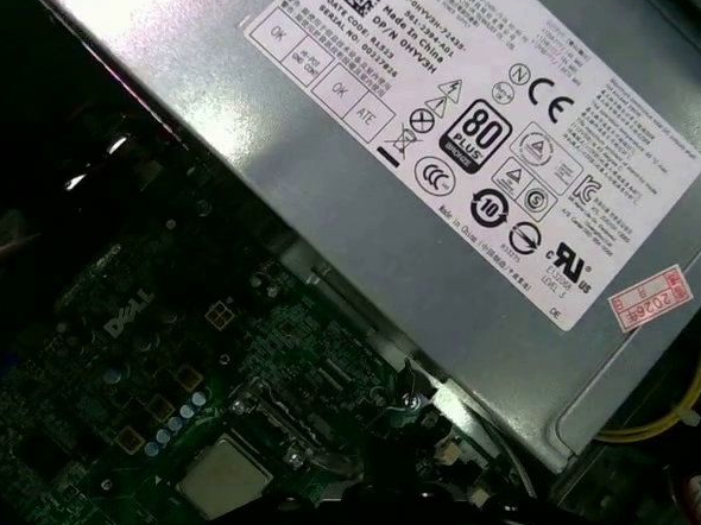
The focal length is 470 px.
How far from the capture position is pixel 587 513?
0.229 meters

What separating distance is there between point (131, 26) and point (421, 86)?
0.052 metres

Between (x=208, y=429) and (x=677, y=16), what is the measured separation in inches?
8.50

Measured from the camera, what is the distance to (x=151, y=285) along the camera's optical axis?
0.714ft

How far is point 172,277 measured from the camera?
21.8cm

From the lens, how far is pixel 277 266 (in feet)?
0.728

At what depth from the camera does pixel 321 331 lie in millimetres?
221

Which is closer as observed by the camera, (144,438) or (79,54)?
(79,54)

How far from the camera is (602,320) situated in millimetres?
83

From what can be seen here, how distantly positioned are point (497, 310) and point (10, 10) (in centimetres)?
13.0

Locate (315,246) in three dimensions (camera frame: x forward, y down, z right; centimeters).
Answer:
(8.1, -0.3, -0.6)

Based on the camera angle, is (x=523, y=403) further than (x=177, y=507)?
No

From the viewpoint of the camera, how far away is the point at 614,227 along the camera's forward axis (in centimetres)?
8.4

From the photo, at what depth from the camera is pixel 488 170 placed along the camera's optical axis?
83 mm

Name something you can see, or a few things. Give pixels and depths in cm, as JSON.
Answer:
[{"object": "power supply", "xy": [453, 149], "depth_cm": 8.3}]

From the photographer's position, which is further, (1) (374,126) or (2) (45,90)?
(2) (45,90)

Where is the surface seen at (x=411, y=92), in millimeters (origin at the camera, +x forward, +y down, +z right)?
(83, -30, 11)

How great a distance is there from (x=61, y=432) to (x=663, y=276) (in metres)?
0.238
